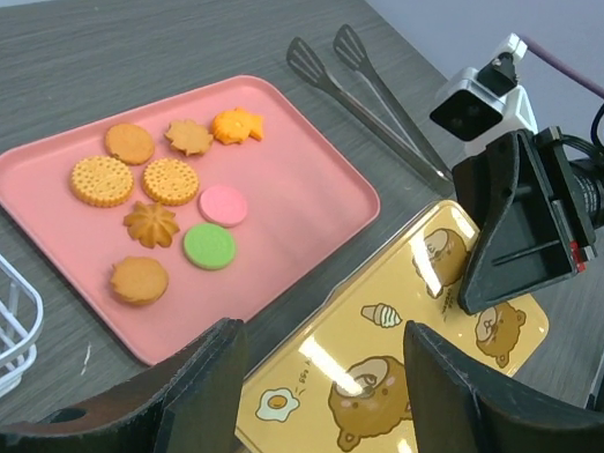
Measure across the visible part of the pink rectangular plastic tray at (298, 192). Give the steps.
Real size ≈ 21.6 cm
Edges: (120, 113), (270, 300)
Size in pixels = √((270 − 120)² + (300 − 113)²) = 240 px
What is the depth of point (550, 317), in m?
0.556
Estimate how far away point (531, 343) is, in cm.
28.6
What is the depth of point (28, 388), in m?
0.289
